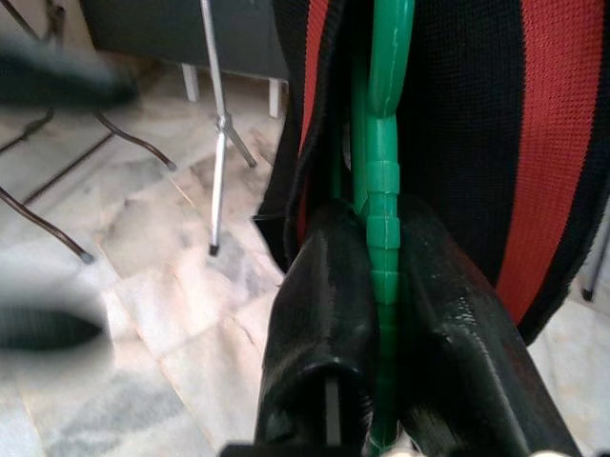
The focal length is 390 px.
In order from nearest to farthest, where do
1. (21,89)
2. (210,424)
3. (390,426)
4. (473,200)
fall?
(390,426), (473,200), (21,89), (210,424)

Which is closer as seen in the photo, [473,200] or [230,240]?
[473,200]

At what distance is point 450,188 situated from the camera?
9.2 cm

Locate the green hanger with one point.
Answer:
(382, 204)

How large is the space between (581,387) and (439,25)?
3.468 feet

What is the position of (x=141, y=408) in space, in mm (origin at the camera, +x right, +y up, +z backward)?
(-343, -379, -798)

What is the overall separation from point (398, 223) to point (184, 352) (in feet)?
2.981

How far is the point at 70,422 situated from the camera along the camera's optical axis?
2.535 feet

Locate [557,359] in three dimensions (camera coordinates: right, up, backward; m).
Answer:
(0.586, -0.309, -0.896)

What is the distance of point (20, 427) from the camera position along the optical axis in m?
0.764

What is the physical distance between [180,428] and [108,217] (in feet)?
2.150

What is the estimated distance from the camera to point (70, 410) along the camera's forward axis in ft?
2.581

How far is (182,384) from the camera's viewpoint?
834 millimetres

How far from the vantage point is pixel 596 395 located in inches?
33.40

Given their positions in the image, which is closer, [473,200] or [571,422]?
[473,200]

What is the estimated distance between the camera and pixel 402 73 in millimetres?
67

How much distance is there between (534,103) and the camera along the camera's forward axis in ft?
0.253
